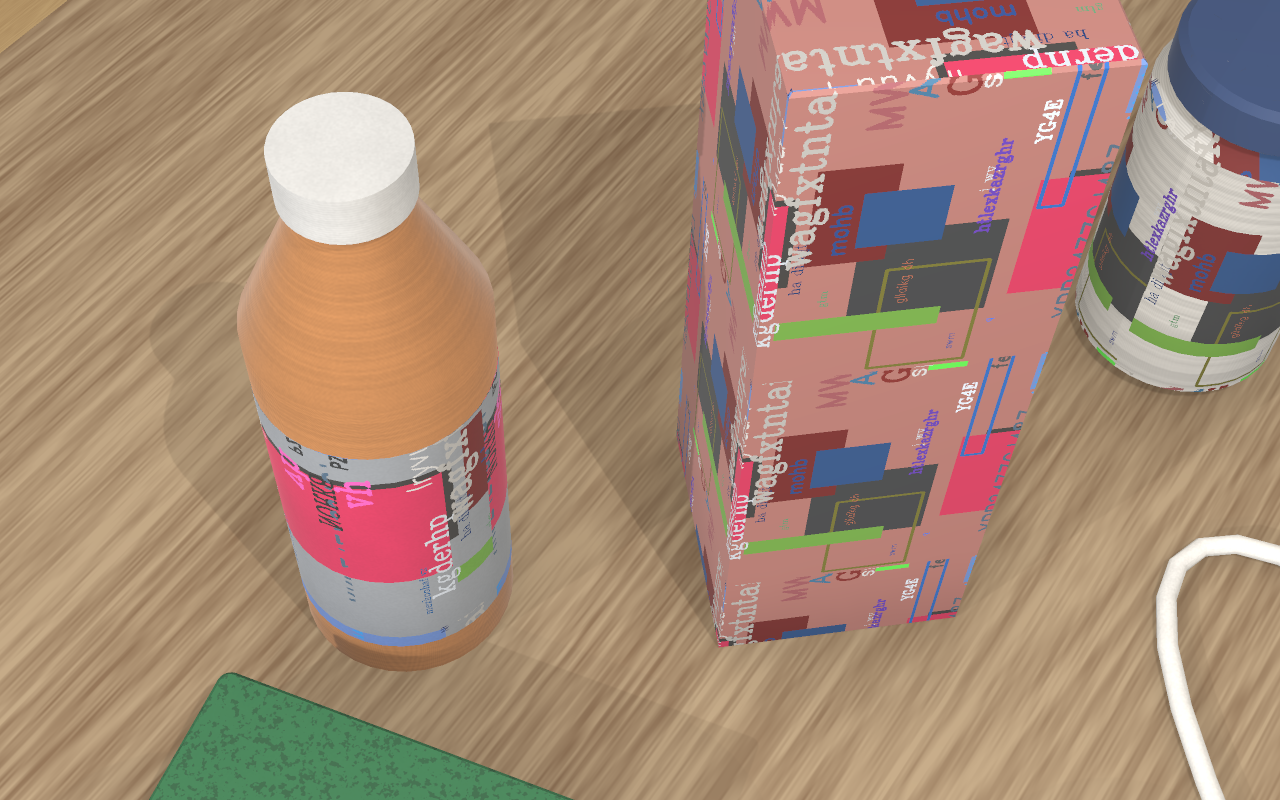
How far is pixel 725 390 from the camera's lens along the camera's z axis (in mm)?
432

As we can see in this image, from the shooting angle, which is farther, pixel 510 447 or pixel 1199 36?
pixel 510 447

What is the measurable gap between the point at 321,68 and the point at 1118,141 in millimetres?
346

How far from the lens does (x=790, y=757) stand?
1.568 ft

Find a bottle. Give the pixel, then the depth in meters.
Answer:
(378, 391), 0.387 meters

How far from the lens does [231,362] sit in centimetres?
54.8

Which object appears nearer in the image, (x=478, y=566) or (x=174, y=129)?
(x=478, y=566)

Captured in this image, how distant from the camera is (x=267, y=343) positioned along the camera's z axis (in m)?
0.389

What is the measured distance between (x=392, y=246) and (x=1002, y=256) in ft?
0.411

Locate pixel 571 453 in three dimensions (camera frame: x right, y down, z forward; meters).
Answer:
(-0.020, 0.016, 0.532)

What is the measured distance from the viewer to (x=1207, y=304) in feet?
1.669

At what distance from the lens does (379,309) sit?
37.8cm

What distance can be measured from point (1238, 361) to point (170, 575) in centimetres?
31.5

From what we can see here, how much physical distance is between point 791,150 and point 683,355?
0.559 feet

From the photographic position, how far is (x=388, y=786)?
444mm

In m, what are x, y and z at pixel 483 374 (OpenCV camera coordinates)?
(-0.035, -0.006, 0.407)

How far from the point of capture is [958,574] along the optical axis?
0.482 meters

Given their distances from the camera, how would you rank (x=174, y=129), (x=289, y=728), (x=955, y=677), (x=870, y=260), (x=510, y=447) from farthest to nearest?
(x=174, y=129), (x=510, y=447), (x=955, y=677), (x=289, y=728), (x=870, y=260)
